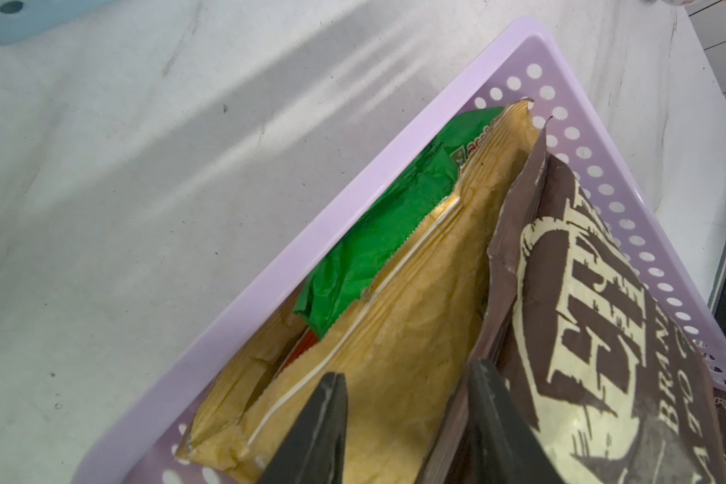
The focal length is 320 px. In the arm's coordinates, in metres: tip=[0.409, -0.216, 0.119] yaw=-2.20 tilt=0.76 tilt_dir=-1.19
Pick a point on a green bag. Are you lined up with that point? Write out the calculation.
Green bag: pixel (386, 228)
Spot straight below the gripper: (365, 364)
Error right in the image ≈ 0.018 m
Error up in the image ≈ 0.045 m
Image right, in the arm's axes = (cos(yaw), sin(yaw)) = (cos(-2.20), sin(-2.20)) = (-0.589, -0.808)
Image up, in the arm's axes = (-sin(yaw), cos(yaw)) = (0.808, -0.589)
Move = error right * image right + error up * image up = 0.018 * (-0.589, -0.808) + 0.045 * (0.808, -0.589) = (0.026, -0.041) m
New position = tip + move = (0.409, -0.216) + (0.026, -0.041) = (0.435, -0.257) m
Length of the move = sqrt(0.026^2 + (-0.041)^2) = 0.049 m
Lined up (within 0.02 m)? 0.049 >= 0.02, so no
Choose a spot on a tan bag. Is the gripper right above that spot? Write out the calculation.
Tan bag: pixel (411, 309)
Spot straight below the gripper: (365, 364)
Error right in the image ≈ 0.020 m
Error up in the image ≈ 0.015 m
Image right, in the arm's axes = (cos(yaw), sin(yaw)) = (cos(-2.20), sin(-2.20)) = (-0.589, -0.808)
Image up, in the arm's axes = (-sin(yaw), cos(yaw)) = (0.808, -0.589)
Move = error right * image right + error up * image up = 0.020 * (-0.589, -0.808) + 0.015 * (0.808, -0.589) = (0.000, -0.025) m
New position = tip + move = (0.409, -0.216) + (0.000, -0.025) = (0.409, -0.241) m
Length of the move = sqrt(0.000^2 + (-0.025)^2) = 0.025 m
Lined up (within 0.02 m)? 0.025 >= 0.02, so no
